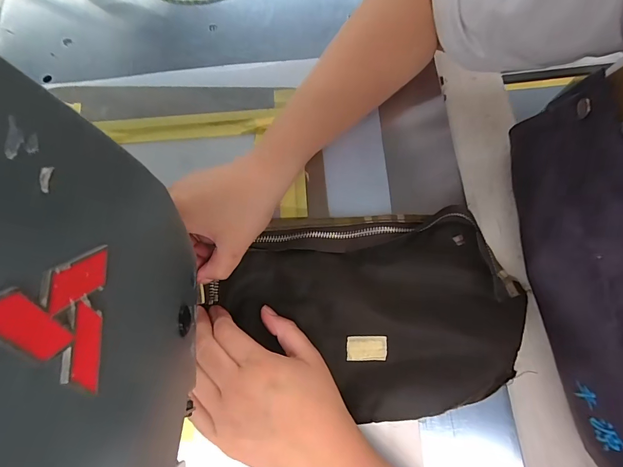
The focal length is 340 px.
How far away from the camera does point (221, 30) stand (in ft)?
1.19

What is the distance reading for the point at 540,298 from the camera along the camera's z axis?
0.25m

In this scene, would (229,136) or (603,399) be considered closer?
(603,399)

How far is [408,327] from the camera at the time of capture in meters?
0.26

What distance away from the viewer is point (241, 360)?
0.23 m

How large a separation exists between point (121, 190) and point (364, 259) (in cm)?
20.5

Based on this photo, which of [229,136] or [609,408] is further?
[229,136]

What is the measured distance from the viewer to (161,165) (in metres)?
0.32

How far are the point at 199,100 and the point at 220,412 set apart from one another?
27.7 centimetres

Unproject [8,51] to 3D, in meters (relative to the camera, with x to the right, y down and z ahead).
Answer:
(-0.315, -0.189, 0.357)

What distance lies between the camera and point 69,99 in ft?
1.11

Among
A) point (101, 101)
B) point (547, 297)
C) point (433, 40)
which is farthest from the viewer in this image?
point (101, 101)

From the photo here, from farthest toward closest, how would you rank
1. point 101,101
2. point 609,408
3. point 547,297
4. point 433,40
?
point 101,101
point 433,40
point 547,297
point 609,408

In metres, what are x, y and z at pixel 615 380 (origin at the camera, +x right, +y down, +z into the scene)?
(0.173, 0.084, 0.196)

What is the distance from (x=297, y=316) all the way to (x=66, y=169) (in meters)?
0.22

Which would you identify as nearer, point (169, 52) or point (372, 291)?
point (372, 291)

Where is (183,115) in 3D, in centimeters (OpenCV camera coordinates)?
(-12.4, -11.4, 33.3)

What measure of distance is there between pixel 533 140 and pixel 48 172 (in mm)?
287

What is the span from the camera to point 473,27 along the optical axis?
0.26 m

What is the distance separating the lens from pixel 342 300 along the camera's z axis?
0.909 feet

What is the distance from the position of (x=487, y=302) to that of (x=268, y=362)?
17.7 centimetres

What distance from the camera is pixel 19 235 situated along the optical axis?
7.2 centimetres

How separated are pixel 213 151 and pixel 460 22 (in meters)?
0.23
